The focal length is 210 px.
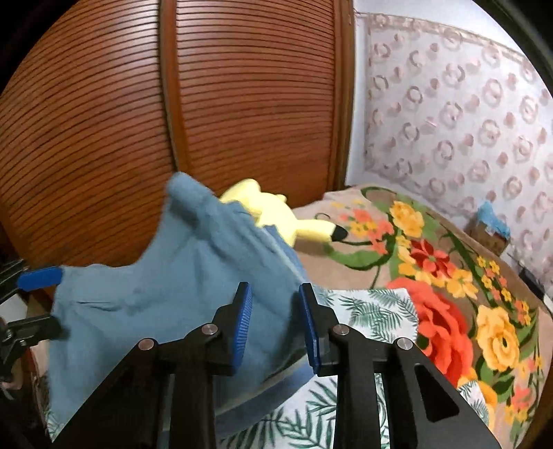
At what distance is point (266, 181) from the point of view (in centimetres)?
88.6

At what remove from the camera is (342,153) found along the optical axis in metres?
1.183

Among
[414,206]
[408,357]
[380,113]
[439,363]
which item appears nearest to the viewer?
[408,357]

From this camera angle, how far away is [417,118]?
122.9 centimetres

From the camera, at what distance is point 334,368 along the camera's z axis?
0.070 metres

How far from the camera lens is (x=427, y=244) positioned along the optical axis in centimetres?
74.7

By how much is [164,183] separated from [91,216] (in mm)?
272

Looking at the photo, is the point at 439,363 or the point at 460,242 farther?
the point at 460,242

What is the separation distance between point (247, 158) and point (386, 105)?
1.433 m

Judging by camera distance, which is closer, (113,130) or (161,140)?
(113,130)

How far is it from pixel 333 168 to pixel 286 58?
0.655 m

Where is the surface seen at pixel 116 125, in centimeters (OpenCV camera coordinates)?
(-43.8, -31.7, 44.5)

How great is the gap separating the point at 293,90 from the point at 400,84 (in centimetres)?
119.4

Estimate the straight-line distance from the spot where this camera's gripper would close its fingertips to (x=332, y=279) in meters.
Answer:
0.538

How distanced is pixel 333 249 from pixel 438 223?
62.4 centimetres

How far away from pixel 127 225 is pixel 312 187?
85.4 cm

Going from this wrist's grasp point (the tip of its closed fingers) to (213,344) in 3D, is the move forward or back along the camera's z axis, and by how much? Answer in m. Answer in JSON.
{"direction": "back", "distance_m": 0.051}

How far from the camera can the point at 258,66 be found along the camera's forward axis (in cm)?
58.3

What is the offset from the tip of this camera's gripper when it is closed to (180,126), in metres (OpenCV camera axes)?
(-0.274, -0.370, 0.428)

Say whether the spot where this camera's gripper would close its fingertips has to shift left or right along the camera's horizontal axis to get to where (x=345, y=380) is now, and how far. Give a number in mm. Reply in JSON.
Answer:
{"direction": "right", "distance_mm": 22}

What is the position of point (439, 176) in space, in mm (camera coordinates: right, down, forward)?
(1274, -473, 1291)

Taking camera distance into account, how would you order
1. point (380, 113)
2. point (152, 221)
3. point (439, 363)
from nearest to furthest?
point (439, 363), point (152, 221), point (380, 113)

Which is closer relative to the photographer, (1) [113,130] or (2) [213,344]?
(2) [213,344]

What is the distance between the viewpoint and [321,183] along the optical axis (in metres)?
1.120

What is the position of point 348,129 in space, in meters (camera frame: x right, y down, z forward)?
(0.466, -0.673, 1.188)

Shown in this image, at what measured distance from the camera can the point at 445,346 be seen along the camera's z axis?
16.69 inches

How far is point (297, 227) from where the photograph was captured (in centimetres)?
67.7
